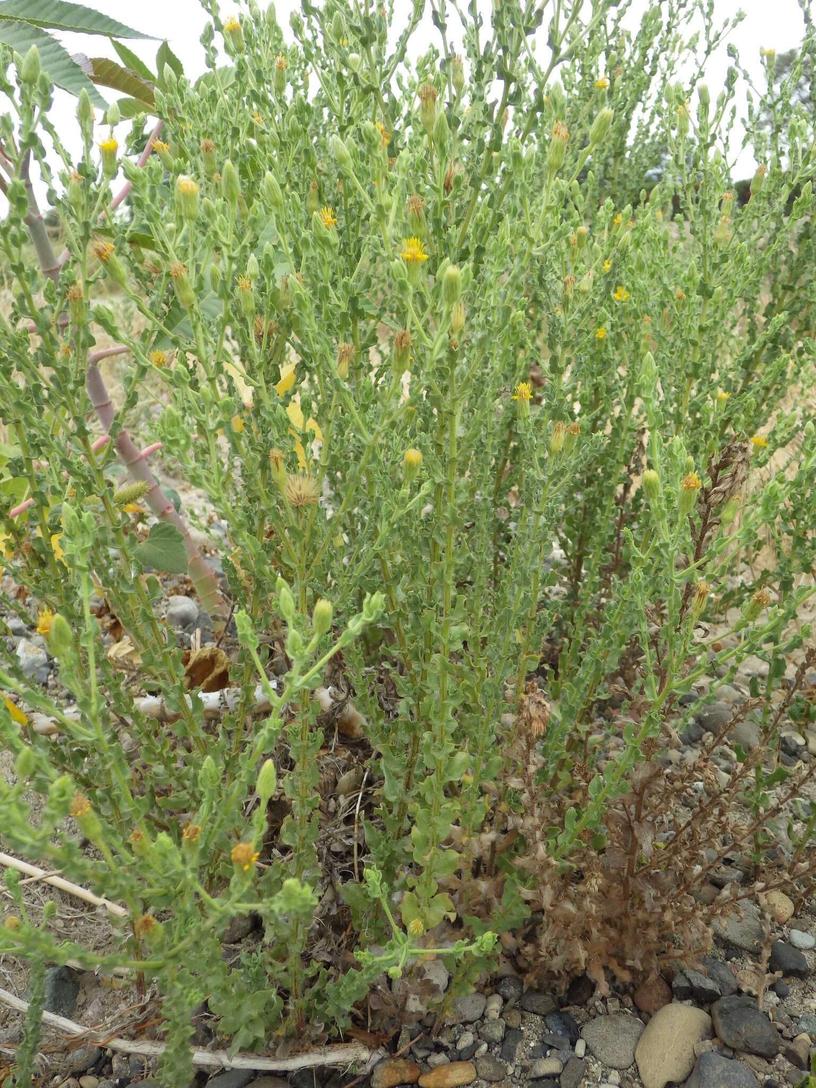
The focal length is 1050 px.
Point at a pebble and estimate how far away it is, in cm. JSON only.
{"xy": [744, 1026], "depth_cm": 54.3}
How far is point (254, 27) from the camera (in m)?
0.578
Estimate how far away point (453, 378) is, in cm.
46.7
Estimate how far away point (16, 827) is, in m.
0.375
